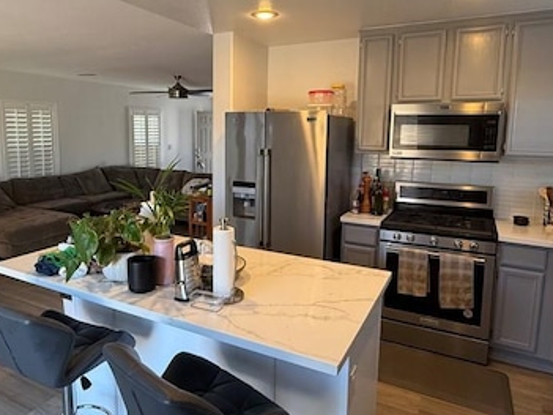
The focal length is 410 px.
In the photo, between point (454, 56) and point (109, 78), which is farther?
point (109, 78)

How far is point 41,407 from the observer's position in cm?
233

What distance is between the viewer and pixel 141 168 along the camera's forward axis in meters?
7.92

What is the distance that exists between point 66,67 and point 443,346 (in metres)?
5.68

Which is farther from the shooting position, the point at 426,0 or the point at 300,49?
the point at 300,49

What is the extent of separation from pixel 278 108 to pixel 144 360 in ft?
8.47

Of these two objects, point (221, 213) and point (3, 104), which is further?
point (3, 104)

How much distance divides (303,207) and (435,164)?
114cm

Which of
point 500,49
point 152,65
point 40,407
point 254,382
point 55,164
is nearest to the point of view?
point 254,382

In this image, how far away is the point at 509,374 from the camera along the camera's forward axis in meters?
2.79

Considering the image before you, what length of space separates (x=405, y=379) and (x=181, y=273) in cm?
179

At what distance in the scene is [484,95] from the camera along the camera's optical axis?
286cm

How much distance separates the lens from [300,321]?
1455 mm

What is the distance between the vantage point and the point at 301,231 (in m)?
3.19

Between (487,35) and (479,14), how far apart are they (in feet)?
0.50

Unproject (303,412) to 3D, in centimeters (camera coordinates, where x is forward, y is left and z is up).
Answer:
(160, -9, -76)

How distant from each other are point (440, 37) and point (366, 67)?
0.55 metres

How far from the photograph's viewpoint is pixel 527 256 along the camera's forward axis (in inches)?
105

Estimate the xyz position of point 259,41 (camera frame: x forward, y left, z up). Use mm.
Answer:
(3537, 165, 1494)

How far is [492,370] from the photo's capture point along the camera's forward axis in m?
2.82

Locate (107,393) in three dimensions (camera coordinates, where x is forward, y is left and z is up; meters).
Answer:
(2.19, 0.90, -0.97)

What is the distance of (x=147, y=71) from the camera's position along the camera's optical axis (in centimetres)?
597

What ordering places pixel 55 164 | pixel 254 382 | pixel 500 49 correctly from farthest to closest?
1. pixel 55 164
2. pixel 500 49
3. pixel 254 382
